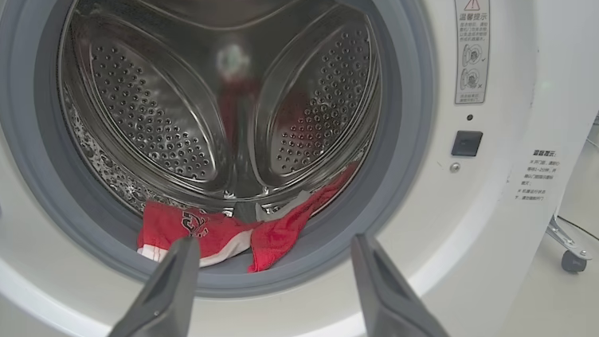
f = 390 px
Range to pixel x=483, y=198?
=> 36.1 centimetres
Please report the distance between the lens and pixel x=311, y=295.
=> 39.2 centimetres
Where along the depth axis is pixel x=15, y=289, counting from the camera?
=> 32.0 centimetres
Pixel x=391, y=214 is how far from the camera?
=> 36.0 centimetres
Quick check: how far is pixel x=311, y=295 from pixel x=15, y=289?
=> 27.9 centimetres
